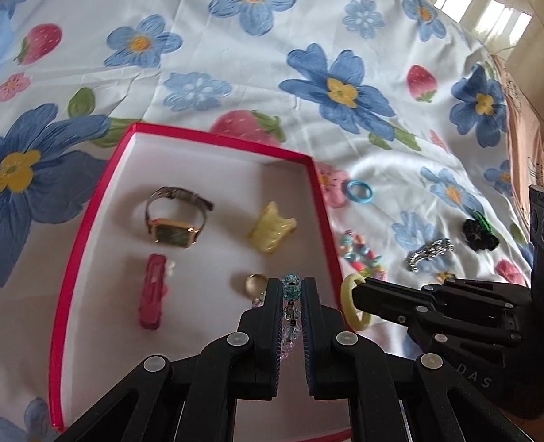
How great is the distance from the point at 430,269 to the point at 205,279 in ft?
0.903

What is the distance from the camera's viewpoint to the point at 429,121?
0.639 metres

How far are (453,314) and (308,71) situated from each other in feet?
1.765

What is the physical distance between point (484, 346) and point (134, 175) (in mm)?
307

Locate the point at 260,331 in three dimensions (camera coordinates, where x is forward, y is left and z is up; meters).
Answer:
(0.086, 0.004, -0.037)

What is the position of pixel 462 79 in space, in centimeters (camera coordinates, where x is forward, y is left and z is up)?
(59.8, -57.3, 43.4)

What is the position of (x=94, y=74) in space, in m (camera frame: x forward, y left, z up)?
(0.338, 0.304, 0.241)

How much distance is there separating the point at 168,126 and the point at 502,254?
594mm

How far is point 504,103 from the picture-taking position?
1.937ft

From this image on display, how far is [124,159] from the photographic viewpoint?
9.79 inches

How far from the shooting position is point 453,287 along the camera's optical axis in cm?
15.9

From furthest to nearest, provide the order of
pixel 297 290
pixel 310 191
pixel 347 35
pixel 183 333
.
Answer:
pixel 347 35
pixel 310 191
pixel 183 333
pixel 297 290

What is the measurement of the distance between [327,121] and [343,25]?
274mm

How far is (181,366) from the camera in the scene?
0.071 meters

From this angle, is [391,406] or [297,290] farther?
[297,290]

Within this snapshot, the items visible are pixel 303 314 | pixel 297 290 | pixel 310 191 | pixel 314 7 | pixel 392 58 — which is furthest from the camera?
pixel 392 58

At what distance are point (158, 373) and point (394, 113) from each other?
26.65 inches

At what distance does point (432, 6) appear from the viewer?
1.627 feet

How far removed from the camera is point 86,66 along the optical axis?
337mm

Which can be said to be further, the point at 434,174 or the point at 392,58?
the point at 392,58

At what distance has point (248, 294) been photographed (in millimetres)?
217

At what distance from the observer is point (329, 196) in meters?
0.345

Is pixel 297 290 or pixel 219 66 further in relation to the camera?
pixel 219 66
